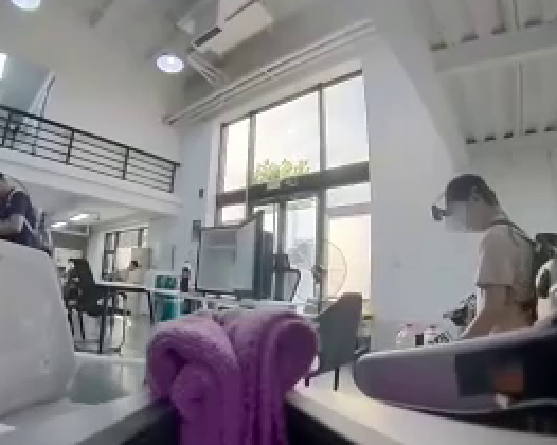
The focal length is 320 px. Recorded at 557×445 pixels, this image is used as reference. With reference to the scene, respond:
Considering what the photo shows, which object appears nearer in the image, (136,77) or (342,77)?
(342,77)

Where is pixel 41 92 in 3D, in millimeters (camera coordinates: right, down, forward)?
(-4233, -2472, 4674)

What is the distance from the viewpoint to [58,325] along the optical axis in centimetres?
73.6

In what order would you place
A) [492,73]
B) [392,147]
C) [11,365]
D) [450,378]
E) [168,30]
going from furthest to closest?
[168,30], [392,147], [492,73], [11,365], [450,378]

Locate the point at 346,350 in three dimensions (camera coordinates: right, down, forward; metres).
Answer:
(0.369, 0.670, 1.630)

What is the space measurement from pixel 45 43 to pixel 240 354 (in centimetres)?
679.3

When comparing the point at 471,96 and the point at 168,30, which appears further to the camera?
the point at 168,30

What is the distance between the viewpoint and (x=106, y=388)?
0.77m

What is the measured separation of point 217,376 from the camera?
77mm

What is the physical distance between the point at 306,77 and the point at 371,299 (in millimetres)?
3791

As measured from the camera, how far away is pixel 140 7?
4.84m

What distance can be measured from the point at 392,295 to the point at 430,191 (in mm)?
1380

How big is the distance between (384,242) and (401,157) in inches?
45.11

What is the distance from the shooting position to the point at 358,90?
5.04 m

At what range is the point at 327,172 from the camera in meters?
5.14

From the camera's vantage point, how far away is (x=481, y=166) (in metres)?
3.63

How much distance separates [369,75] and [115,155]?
483.8cm

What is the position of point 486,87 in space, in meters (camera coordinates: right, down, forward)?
(1.897, -1.205, 2.626)

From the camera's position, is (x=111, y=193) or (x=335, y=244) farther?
(x=111, y=193)

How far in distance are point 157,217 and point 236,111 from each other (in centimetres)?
286.9

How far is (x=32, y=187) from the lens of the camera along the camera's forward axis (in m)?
4.54

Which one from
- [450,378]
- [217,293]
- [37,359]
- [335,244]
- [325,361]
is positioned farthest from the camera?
[335,244]

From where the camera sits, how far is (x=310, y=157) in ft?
17.66
